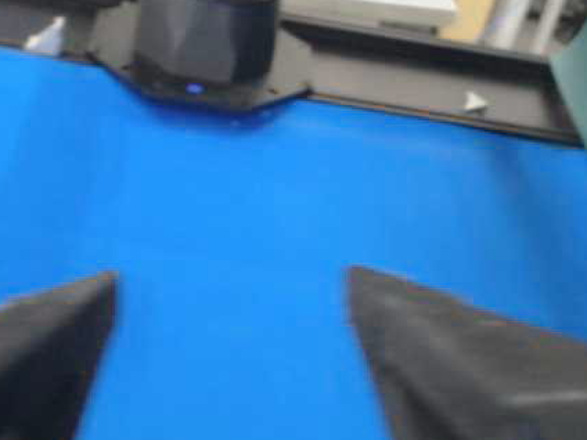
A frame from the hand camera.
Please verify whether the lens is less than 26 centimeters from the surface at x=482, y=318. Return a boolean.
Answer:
True
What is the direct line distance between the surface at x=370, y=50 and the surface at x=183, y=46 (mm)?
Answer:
Just about 237 millimeters.
